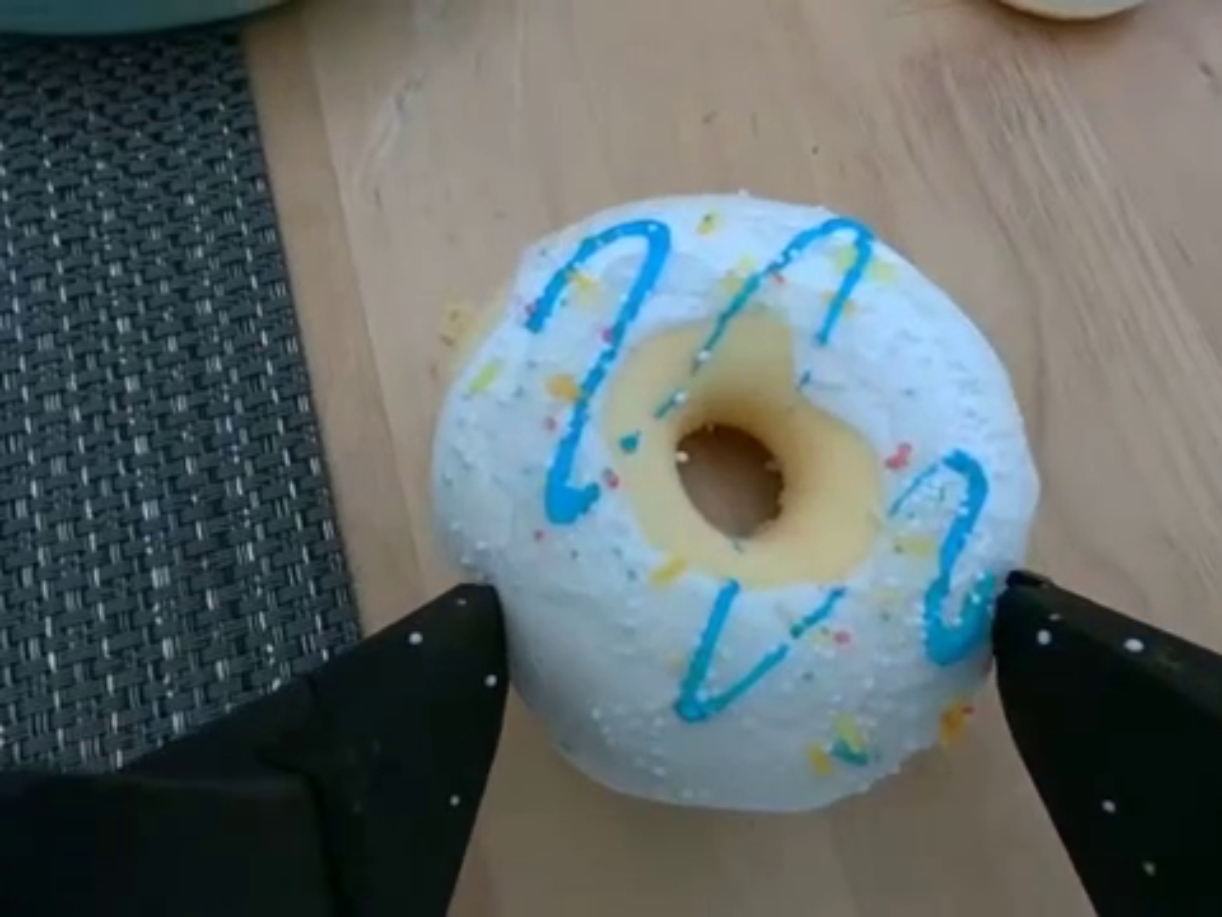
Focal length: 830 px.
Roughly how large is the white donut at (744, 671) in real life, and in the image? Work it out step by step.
Real size ≈ 7.5 cm
Edges: (606, 212), (882, 775)
Size in the image = √((882 - 606)² + (775 - 212)²) = 627 px
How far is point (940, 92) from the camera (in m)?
0.150
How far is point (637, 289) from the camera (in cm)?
9.9
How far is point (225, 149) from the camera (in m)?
0.134
